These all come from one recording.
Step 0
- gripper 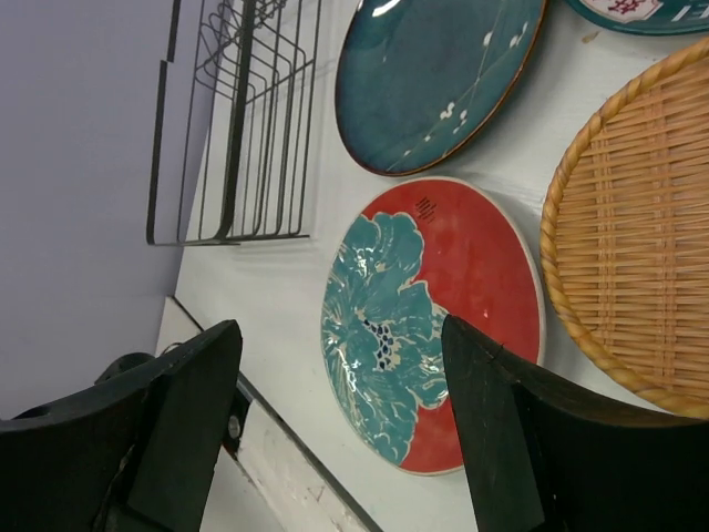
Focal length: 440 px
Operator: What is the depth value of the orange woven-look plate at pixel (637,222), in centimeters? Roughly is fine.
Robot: 23
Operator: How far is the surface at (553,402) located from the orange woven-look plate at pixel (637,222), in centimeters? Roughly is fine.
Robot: 19
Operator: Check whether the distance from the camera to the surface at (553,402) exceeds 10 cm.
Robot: no
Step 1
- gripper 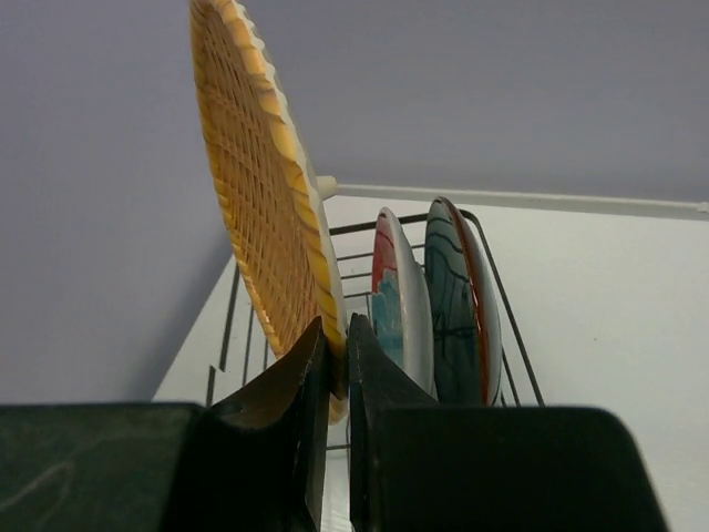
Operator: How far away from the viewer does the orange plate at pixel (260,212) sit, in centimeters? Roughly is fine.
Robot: 21
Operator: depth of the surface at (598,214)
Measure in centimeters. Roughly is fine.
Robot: 56
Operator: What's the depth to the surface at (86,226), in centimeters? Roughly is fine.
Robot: 42
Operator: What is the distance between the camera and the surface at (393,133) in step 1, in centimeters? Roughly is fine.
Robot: 59
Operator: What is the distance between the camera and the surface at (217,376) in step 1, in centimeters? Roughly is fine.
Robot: 50
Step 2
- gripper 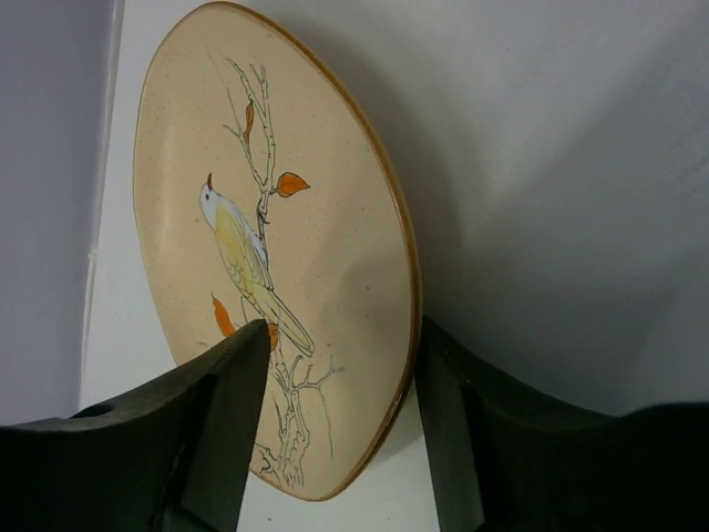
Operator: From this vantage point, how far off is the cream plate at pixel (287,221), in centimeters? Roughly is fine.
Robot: 17
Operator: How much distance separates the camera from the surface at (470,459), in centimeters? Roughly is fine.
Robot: 8
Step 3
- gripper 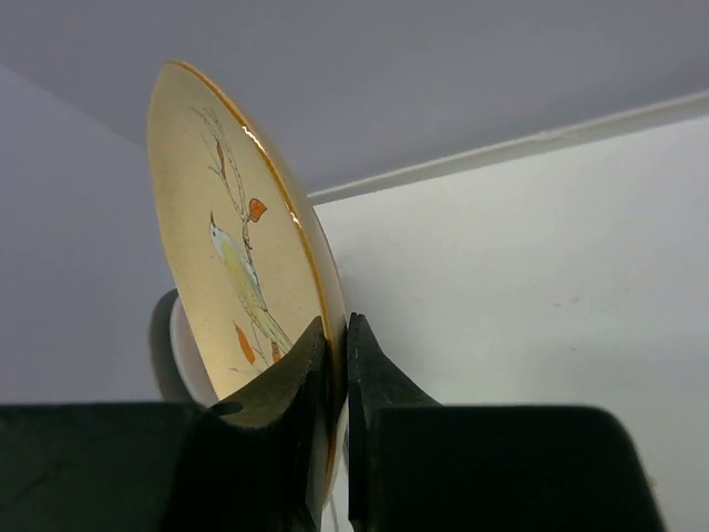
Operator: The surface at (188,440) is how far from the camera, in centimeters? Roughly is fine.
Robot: 4
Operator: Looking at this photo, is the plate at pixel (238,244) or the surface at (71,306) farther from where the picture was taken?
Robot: surface at (71,306)
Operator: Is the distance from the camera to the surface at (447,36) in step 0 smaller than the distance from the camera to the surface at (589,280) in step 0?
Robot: no
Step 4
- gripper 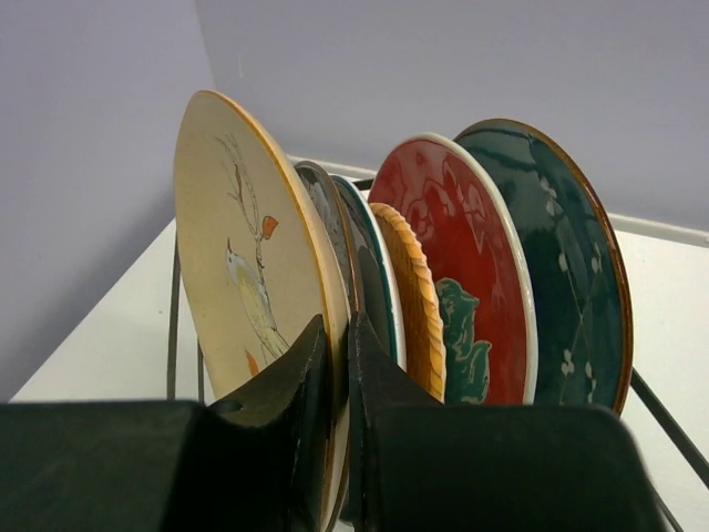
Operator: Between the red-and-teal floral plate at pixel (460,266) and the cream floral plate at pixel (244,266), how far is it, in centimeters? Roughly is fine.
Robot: 11
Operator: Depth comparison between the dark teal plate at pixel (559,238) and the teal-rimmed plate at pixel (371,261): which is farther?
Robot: dark teal plate
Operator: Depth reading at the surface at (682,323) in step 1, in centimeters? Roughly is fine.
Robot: 45
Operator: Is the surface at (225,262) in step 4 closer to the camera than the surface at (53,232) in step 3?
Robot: yes
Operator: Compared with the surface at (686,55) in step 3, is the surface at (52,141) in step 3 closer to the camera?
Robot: no
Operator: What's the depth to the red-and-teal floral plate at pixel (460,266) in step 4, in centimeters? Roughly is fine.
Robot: 22
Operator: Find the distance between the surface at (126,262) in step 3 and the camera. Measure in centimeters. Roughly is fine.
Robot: 75
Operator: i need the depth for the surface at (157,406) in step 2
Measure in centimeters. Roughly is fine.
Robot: 7
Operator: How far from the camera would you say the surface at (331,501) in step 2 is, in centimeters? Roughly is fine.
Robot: 22
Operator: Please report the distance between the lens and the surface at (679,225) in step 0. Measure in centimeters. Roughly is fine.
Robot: 21
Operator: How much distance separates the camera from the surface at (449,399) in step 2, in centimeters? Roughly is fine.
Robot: 10
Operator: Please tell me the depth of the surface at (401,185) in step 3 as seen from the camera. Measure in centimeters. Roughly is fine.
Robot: 68
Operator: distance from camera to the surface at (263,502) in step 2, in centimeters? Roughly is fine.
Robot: 28
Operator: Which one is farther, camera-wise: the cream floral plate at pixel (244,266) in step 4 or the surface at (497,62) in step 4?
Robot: surface at (497,62) in step 4
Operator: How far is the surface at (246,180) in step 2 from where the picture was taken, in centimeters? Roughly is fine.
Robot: 19
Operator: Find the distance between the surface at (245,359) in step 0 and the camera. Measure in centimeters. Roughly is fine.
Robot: 58
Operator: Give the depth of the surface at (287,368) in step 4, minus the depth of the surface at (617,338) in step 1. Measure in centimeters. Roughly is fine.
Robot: -35
